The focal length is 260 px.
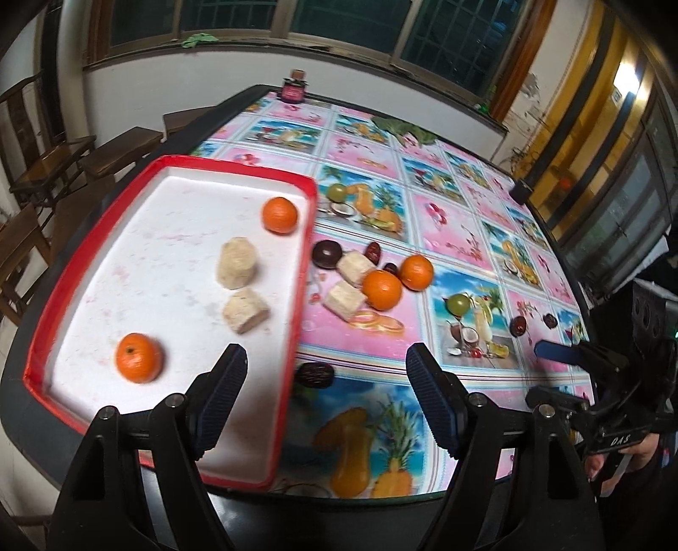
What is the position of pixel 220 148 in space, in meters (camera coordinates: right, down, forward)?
(-0.162, -0.198, 0.343)

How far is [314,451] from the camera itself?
14.9 centimetres

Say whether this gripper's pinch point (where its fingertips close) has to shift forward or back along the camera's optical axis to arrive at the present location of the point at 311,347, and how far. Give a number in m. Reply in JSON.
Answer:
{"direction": "forward", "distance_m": 0.068}

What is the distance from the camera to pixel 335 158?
0.391 meters

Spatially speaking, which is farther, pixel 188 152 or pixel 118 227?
pixel 188 152

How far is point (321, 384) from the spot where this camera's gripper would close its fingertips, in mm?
59

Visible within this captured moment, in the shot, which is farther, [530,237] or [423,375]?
[530,237]

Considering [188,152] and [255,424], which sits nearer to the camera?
[255,424]

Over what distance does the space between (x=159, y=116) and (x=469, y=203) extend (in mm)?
1724

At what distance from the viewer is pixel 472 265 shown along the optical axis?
0.316m

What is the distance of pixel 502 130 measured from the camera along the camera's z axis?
3.647 feet

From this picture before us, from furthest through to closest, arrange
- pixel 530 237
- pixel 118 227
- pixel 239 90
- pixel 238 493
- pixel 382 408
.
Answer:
pixel 239 90 → pixel 530 237 → pixel 118 227 → pixel 382 408 → pixel 238 493

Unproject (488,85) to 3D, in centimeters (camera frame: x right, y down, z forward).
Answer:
(97.3, -115.0, 100.7)

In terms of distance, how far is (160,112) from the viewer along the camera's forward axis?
1126 millimetres

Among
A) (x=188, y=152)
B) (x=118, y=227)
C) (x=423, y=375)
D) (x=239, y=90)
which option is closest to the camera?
(x=423, y=375)

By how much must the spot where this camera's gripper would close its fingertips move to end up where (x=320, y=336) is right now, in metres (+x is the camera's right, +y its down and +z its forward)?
(-0.004, 0.013, 0.076)

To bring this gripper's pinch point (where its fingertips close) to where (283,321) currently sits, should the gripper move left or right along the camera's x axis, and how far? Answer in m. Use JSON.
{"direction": "left", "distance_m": 0.033}

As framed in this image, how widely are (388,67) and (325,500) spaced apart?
61.38 inches

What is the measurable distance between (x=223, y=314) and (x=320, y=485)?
0.453 ft

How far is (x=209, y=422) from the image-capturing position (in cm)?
6.7

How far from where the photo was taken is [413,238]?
316 millimetres

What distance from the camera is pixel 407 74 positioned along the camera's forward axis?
3.314ft

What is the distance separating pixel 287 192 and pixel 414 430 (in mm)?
281

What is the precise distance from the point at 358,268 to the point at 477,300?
0.168m

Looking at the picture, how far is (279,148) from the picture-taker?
0.377 meters

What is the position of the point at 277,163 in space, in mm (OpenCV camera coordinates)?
(-70, -164, 346)

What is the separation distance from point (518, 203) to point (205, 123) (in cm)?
78.5
